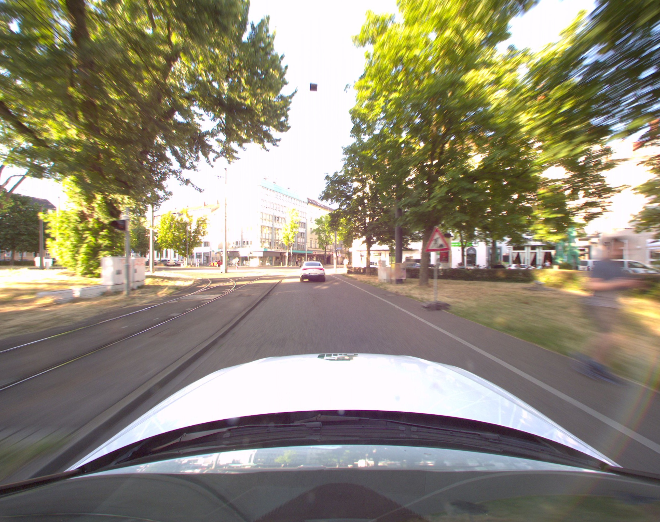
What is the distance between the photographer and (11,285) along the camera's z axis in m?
8.74

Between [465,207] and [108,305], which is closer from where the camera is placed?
[108,305]

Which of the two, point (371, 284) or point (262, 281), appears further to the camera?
point (262, 281)

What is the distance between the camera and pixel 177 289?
1167cm

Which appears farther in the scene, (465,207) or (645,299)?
(465,207)

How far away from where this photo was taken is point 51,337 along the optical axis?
4833 millimetres

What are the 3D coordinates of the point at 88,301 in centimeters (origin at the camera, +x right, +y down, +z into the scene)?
(-769, 130, 773)

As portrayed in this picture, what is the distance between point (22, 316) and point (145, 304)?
2727 millimetres

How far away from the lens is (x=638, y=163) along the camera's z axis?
5.58 metres

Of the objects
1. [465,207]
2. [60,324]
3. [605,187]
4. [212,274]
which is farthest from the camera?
[212,274]

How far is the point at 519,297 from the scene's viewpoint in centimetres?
809

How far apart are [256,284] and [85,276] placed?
7.73 metres

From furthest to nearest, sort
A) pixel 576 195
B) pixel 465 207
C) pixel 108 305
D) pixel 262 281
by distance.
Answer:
pixel 262 281 → pixel 465 207 → pixel 576 195 → pixel 108 305

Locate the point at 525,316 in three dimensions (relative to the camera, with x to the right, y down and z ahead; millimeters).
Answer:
(4422, 1315, 5729)

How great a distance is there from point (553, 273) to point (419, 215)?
7716 millimetres

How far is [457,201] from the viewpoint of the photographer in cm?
1135

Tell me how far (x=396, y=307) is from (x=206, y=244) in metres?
66.9

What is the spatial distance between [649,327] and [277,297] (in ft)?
33.1

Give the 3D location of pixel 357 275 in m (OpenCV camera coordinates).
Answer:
(2.02, 1.40, 21.61)

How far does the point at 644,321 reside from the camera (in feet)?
16.4

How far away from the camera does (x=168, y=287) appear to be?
11.7m

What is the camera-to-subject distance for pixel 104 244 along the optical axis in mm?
12224

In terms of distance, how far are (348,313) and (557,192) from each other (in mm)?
9945
